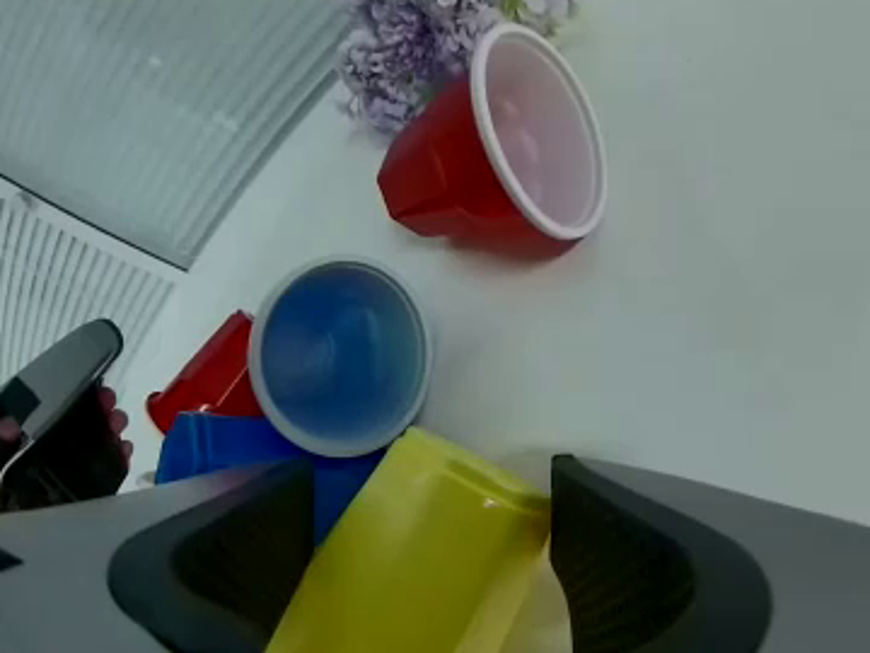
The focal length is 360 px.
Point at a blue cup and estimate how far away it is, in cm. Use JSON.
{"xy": [339, 354], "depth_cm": 15.0}
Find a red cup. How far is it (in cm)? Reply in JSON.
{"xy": [501, 165], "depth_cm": 9.6}
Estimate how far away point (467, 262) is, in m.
0.168
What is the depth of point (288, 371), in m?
0.133
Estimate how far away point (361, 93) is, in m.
0.228
